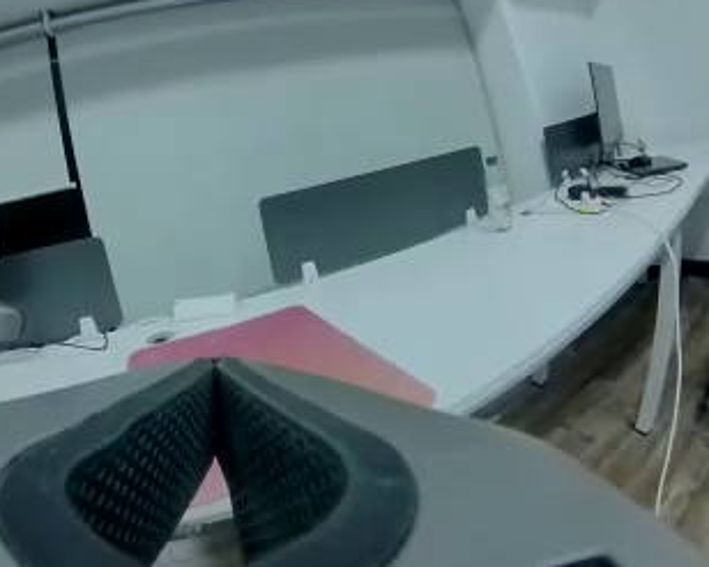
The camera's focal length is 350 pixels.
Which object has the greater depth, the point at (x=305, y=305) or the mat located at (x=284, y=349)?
the point at (x=305, y=305)
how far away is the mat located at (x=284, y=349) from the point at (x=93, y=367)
40.0 cm
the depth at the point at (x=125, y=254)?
94.4 cm
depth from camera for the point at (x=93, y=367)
59.0 cm
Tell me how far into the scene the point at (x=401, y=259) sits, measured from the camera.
102.7 cm
